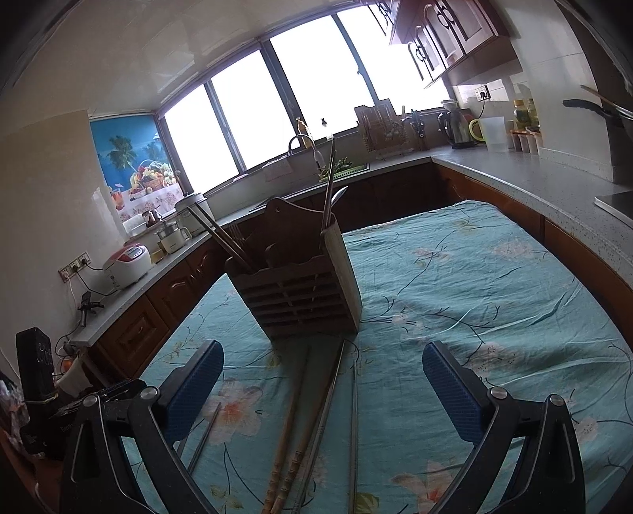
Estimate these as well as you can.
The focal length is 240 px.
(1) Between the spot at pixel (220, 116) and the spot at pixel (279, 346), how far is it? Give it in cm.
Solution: around 231.0 cm
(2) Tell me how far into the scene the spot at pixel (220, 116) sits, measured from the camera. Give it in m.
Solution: around 1.802 m
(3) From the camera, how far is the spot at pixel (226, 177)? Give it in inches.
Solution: around 83.3 in
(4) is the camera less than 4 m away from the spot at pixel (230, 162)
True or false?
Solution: true
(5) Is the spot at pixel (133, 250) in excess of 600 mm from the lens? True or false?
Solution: true
